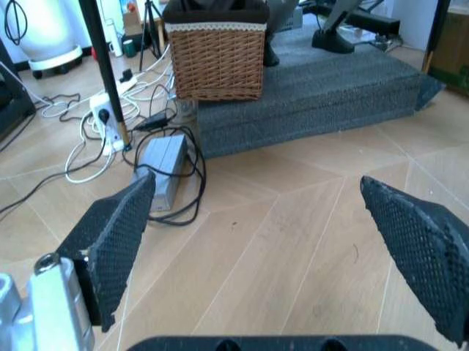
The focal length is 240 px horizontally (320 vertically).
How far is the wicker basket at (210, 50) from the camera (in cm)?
75.3
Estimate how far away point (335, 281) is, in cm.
49.0
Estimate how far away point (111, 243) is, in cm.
8.0
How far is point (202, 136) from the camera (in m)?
0.800
